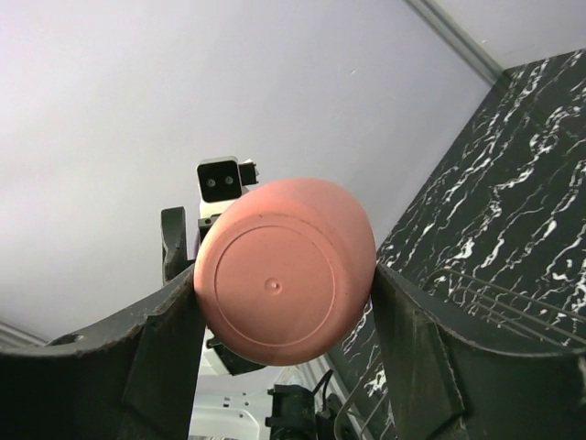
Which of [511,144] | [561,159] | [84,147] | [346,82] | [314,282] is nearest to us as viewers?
[314,282]

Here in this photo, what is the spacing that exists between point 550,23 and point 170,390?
2.650 feet

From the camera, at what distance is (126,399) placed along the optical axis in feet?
0.23

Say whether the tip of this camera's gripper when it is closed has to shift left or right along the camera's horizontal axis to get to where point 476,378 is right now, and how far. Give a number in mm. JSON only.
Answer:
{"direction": "right", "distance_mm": 31}

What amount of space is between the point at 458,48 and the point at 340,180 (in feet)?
1.26

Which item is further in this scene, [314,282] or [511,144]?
[511,144]

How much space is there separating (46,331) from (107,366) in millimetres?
861

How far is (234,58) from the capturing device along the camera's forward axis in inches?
27.48

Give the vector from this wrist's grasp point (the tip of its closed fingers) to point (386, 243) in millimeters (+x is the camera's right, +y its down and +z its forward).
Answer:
(203, 24, 652)

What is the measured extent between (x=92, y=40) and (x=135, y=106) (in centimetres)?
13.1

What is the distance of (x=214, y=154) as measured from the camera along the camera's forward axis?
730 mm

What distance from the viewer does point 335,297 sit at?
0.11m

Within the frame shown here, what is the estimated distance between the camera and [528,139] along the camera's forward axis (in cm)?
60.8

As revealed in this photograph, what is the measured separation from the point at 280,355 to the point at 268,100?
677 mm

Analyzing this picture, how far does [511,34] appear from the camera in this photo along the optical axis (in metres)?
0.69

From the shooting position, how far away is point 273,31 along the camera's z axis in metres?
0.70

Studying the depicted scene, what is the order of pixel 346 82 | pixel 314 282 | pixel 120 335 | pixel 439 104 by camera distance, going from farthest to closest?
1. pixel 439 104
2. pixel 346 82
3. pixel 314 282
4. pixel 120 335

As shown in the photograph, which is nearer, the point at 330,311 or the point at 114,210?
the point at 330,311

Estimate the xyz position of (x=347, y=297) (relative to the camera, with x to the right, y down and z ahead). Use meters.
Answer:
(0.016, 0.023, 0.113)

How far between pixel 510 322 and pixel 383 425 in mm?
253

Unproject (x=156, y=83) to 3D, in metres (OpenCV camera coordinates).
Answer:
(-0.269, -0.267, 0.680)

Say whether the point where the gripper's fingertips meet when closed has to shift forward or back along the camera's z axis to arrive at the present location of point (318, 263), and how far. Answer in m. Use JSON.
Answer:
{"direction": "back", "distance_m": 0.037}

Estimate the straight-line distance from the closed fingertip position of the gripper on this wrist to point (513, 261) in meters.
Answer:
0.47

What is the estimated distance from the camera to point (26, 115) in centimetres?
65.1

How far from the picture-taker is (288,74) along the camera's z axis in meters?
0.72

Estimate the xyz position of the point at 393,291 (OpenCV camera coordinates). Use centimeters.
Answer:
(3.0, 2.1, 11.2)

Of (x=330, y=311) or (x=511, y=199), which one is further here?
(x=511, y=199)
